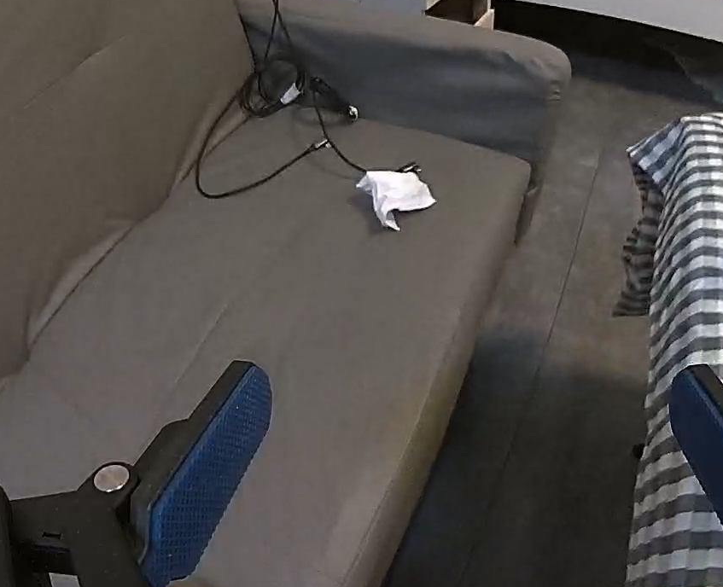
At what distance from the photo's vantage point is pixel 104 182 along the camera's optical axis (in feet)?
2.07

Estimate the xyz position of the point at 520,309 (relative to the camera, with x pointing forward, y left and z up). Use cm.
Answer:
(91.0, -28.1, -3.1)

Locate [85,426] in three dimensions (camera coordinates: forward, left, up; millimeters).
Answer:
(495, 298, -147)

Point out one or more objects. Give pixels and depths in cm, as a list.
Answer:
- sofa (146, 236): 66.7 cm

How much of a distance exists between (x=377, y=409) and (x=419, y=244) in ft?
0.69

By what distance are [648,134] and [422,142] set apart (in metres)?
0.84

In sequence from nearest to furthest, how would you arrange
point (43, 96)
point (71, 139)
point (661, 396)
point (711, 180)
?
point (661, 396) < point (711, 180) < point (43, 96) < point (71, 139)

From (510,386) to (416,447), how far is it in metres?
0.40

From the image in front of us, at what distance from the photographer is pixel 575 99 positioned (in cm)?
131.8

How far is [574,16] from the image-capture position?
1.43m

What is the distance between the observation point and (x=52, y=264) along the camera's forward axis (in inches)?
23.26

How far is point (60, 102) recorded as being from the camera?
54.2 centimetres

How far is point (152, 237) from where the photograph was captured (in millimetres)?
666

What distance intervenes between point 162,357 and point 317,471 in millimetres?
213

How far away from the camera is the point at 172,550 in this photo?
0.08 metres

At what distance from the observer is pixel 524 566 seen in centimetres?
64.8

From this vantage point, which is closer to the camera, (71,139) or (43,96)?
(43,96)

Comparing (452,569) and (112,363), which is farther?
(452,569)
